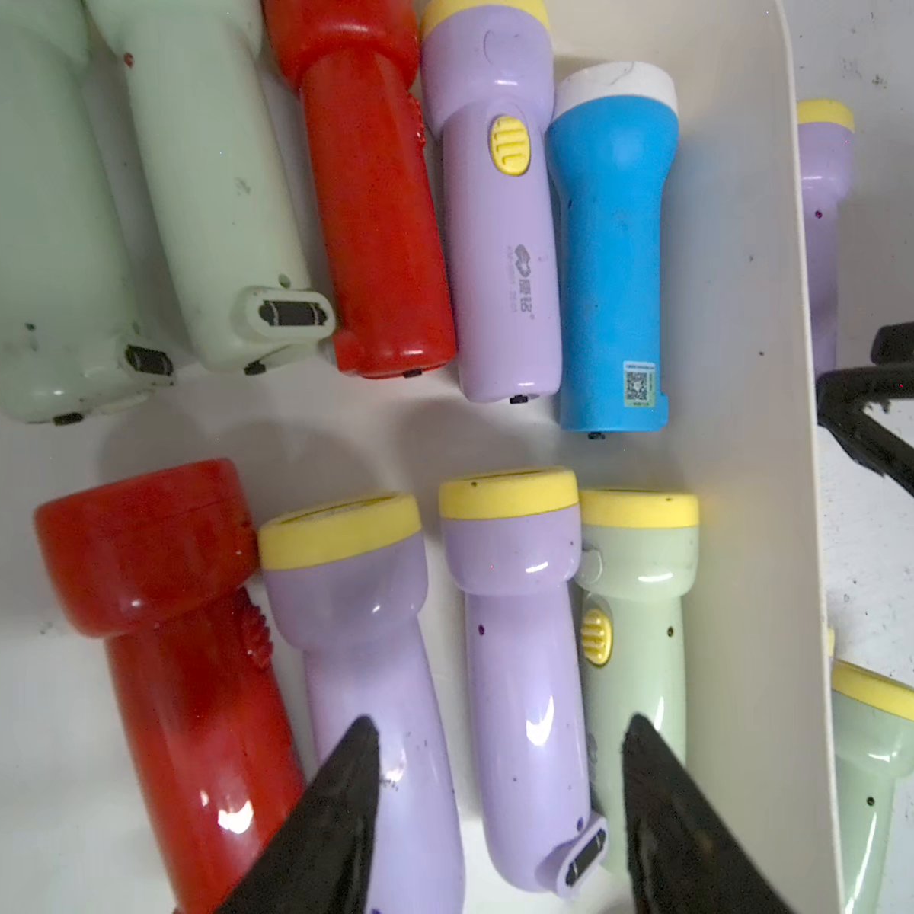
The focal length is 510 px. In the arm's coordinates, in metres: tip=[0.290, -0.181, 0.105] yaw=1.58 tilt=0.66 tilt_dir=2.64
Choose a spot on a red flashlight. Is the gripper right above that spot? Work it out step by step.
Red flashlight: at (147, 544)
Where the gripper would land: (426, 651)
Error right in the image ≈ -0.069 m
Error up in the image ≈ 0.033 m
Image right, in the arm's axes = (cos(yaw), sin(yaw)) = (cos(1.58), sin(1.58)) = (-0.009, 1.000)
Image up, in the arm's axes = (-sin(yaw), cos(yaw)) = (-1.000, -0.009)
Move = error right · image right + error up · image up = -0.069 · (-0.009, 1.000) + 0.033 · (-1.000, -0.009) = (-0.032, -0.069) m
Goal = tip + move = (0.290, -0.181) + (-0.032, -0.069) = (0.258, -0.250) m
Length of the move = √((-0.032)² + (-0.069)²) = 0.076 m
Lined up (within 0.02 m)? 0.076 ≥ 0.02, so no
